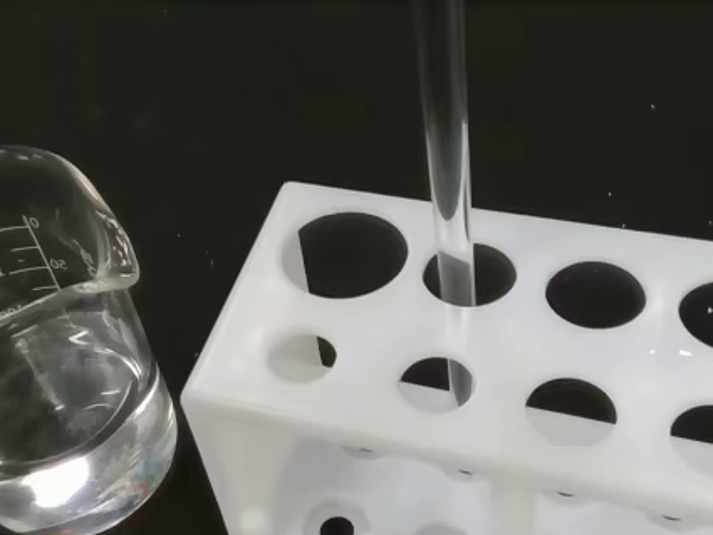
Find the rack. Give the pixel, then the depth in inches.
(562,465), 8.0 in
